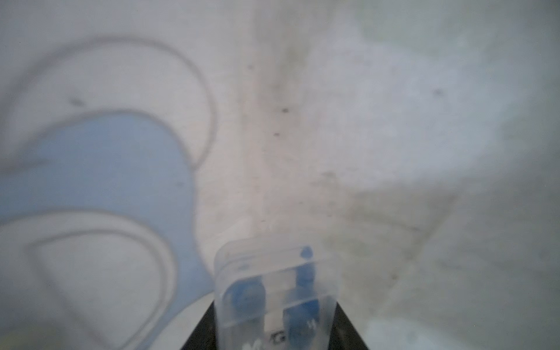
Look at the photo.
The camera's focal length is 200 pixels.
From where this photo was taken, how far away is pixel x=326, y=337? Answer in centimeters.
8.0 centimeters.

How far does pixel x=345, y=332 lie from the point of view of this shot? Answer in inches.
2.6 inches.

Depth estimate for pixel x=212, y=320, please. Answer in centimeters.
7.1 centimeters.

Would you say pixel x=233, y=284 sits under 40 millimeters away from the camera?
No.

